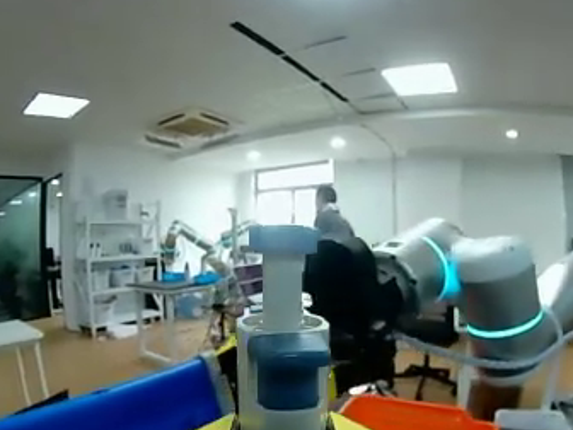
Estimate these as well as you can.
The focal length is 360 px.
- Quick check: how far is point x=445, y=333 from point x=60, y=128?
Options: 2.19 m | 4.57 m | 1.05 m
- 4.57 m
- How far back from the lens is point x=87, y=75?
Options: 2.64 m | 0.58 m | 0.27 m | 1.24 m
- 2.64 m
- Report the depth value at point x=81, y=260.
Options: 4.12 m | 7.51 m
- 4.12 m
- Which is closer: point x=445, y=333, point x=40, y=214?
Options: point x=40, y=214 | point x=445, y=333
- point x=445, y=333
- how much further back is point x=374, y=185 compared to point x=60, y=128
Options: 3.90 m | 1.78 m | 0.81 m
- 1.78 m
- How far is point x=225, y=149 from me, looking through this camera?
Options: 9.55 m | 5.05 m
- 5.05 m
